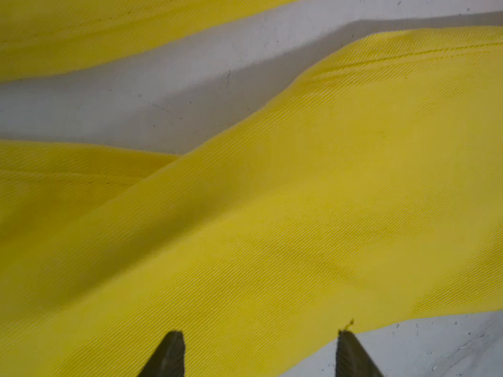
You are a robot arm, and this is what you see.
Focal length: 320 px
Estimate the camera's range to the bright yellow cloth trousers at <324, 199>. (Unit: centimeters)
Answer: 16.3
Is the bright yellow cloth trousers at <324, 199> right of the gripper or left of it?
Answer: right
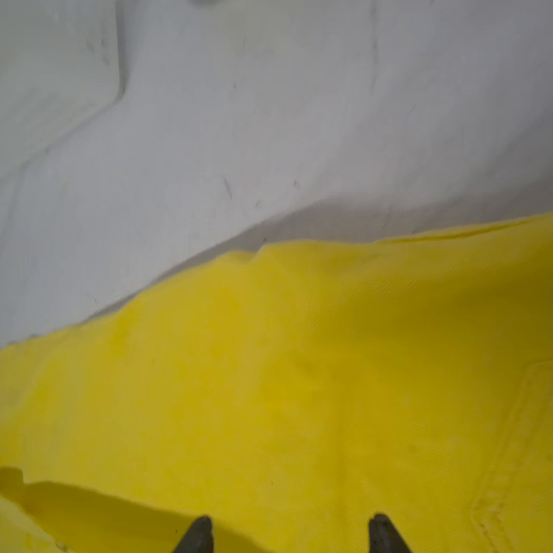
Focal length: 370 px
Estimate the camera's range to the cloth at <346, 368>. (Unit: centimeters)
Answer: 17.8
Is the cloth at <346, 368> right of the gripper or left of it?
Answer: right
